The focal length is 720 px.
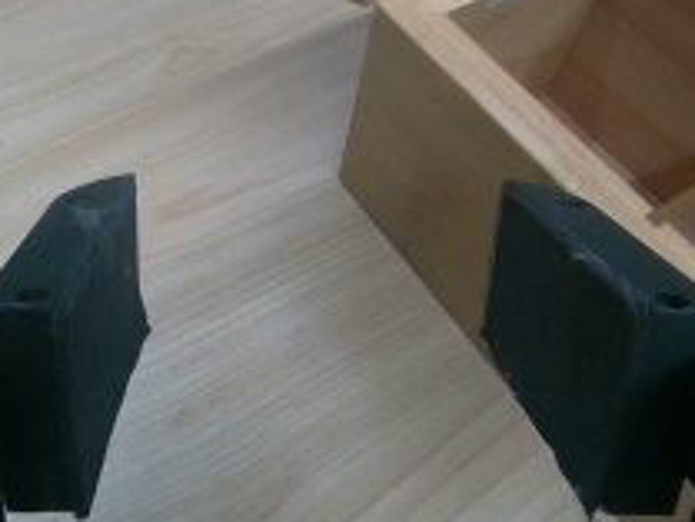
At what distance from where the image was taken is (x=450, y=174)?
18.4 centimetres

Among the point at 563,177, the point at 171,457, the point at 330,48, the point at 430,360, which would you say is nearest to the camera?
the point at 563,177

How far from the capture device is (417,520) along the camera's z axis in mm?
190

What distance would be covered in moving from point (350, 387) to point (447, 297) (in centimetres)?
3.9

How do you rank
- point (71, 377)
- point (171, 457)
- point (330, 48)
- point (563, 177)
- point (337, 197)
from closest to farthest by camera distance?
point (71, 377) → point (563, 177) → point (171, 457) → point (337, 197) → point (330, 48)

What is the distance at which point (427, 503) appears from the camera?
7.56 inches

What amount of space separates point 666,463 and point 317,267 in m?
0.145

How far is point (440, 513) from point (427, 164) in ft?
0.291

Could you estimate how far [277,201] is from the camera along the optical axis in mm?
231

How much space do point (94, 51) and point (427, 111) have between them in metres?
0.140

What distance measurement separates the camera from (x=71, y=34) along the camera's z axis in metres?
0.255

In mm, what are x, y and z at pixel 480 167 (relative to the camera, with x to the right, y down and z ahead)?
(30, -22, 173)

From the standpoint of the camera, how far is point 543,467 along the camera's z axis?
0.661ft

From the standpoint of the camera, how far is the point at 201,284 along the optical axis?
0.698 ft

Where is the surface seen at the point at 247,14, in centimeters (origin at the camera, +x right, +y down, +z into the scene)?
(-3.9, -9.5, 27.2)

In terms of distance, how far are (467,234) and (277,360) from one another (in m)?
0.063

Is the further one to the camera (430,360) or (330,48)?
(330,48)

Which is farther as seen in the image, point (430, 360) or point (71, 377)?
point (430, 360)

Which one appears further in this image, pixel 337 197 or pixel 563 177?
pixel 337 197

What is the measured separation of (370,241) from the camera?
0.228 m

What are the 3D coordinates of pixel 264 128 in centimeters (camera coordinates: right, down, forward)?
(-2.9, -4.6, 24.5)

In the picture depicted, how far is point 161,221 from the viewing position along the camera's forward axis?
221 mm

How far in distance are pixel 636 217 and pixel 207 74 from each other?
0.159 metres
